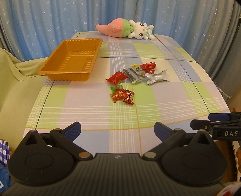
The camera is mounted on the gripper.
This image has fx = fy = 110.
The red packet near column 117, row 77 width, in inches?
~1.5 inches

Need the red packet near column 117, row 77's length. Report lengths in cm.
~5.5 centimetres

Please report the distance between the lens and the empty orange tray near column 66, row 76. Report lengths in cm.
~36.0 centimetres

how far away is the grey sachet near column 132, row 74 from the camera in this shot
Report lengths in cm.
~39.7 centimetres

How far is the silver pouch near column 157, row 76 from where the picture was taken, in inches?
~15.6 inches

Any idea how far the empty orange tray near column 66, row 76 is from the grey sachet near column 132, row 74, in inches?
~9.3 inches

